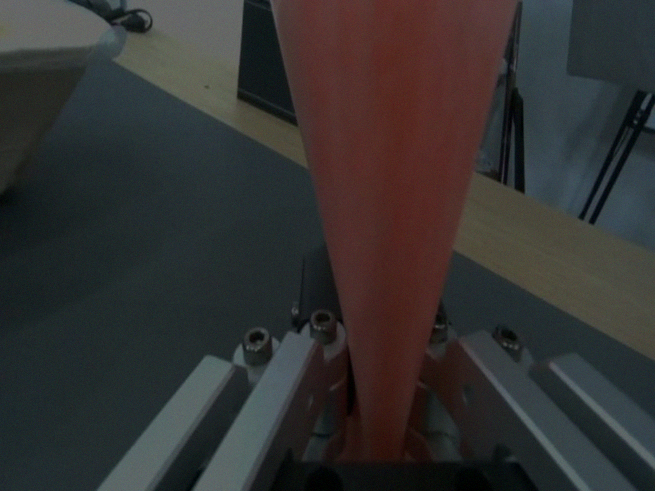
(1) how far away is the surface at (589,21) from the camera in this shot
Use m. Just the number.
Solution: 1.23
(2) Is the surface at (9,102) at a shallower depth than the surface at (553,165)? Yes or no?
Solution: yes
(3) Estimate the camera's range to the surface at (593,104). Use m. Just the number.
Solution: 1.85
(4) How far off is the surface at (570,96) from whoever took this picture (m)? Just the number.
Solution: 1.89
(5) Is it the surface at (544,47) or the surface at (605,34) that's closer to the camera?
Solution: surface at (605,34)
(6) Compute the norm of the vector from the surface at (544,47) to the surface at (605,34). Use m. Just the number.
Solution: 0.82
